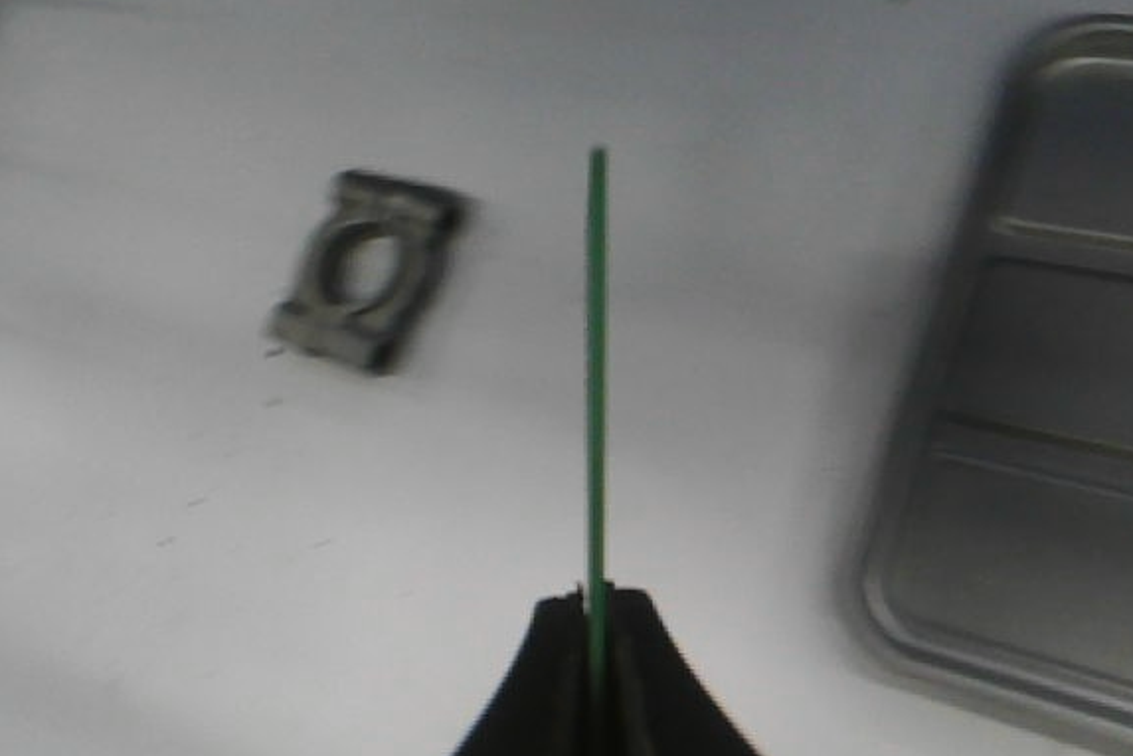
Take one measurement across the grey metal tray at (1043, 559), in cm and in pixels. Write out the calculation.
Physical size ~ 14.4 cm
Opposite edges: (1039, 40), (1039, 699)
Apparent size = 699 - 40 = 659 px
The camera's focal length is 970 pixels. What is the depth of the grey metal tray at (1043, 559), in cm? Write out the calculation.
Distance from the camera = focal length * physical size / apparent size = 970 * 14.4 / 659 = 21.2 cm
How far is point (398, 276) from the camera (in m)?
0.27
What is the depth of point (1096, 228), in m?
0.21
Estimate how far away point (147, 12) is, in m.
0.34
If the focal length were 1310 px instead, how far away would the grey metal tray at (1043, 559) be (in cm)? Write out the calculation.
Distance from the camera = focal length * physical size / apparent size = 1310 * 14.4 / 659 = 28.6 cm
